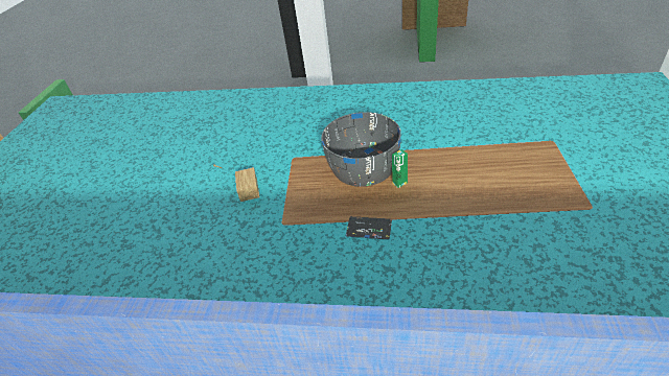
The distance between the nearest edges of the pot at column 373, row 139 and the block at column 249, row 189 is 16.2 centimeters.
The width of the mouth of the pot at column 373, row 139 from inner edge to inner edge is 16.7 centimeters.
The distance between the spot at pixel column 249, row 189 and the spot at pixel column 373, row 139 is 31.8 centimeters.
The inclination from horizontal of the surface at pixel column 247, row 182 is 1 deg.
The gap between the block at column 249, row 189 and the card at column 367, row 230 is 21.3 centimeters.
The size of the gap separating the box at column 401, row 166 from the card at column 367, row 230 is 9.2 centimeters.
